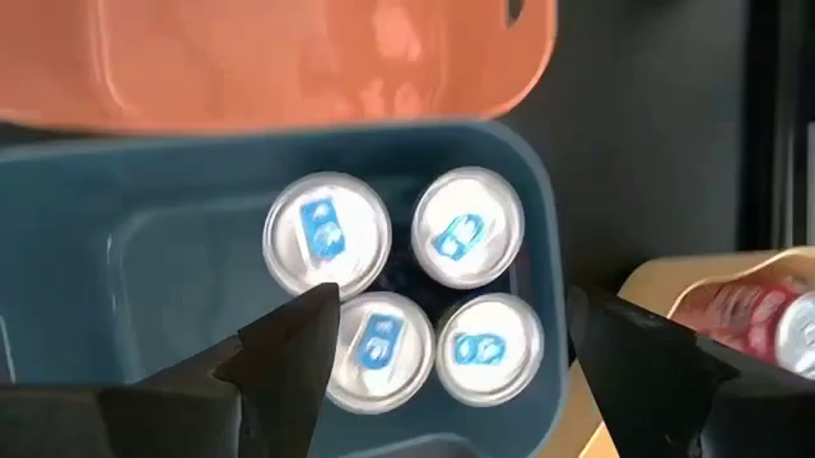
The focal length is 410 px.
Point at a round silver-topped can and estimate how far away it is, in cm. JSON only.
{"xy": [386, 347], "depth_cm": 17.9}
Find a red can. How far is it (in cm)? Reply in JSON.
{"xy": [754, 313], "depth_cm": 26.3}
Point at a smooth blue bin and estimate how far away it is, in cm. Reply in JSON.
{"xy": [136, 280], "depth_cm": 27.4}
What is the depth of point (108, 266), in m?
0.267
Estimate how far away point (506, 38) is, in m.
0.243
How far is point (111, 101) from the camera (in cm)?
26.3
